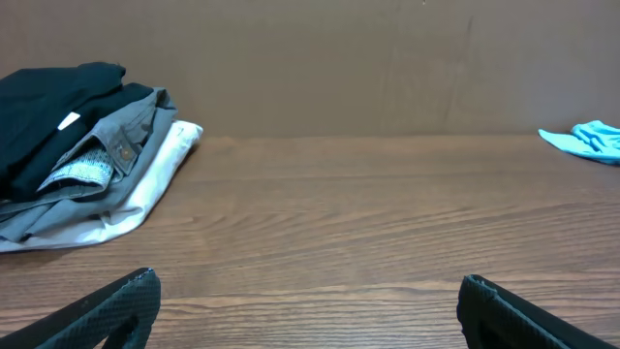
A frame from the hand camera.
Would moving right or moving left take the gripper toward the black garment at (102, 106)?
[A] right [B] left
B
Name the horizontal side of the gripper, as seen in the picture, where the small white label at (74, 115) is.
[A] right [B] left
B
